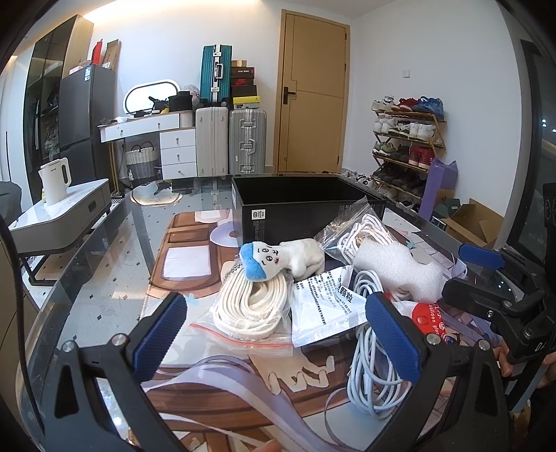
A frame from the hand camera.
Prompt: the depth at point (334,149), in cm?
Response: 258.7 cm.

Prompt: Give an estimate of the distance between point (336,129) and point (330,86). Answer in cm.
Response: 58.7 cm.

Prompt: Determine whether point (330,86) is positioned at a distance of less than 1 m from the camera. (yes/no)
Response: No.

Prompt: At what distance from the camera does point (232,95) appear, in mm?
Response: 1677 mm.

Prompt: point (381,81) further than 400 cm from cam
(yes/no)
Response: No.

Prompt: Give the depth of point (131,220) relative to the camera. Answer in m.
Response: 0.331 m.

